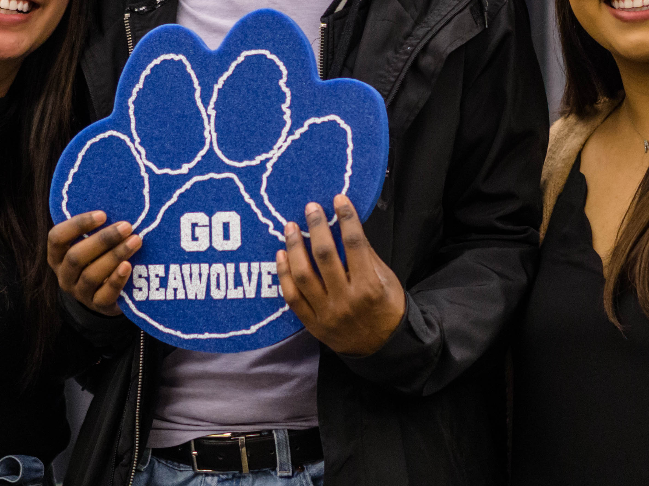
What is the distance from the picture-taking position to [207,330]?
3.87ft

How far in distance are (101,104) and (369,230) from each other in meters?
0.36

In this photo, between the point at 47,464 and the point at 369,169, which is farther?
the point at 47,464

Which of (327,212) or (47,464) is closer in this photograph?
(327,212)

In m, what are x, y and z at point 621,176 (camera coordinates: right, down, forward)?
(0.34, -0.08, 1.31)

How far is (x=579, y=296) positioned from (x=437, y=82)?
275mm

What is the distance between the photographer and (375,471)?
3.93ft

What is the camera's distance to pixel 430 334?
1.15 meters

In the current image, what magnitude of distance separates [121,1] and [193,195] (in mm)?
331

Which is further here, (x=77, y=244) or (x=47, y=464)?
(x=47, y=464)

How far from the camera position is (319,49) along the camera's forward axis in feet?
4.18

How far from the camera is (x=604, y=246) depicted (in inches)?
50.0

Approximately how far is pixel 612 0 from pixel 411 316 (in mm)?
422

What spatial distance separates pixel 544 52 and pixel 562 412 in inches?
67.1

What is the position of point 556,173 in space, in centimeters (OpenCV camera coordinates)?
(28, -8, 138)

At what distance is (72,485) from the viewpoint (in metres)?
1.28

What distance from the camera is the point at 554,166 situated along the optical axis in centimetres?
139

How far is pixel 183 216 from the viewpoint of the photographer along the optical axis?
1.20m

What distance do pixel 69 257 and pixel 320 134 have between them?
0.29 m

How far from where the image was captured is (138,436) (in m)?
1.26

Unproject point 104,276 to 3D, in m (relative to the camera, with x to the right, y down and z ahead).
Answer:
(-0.23, 0.03, 1.17)
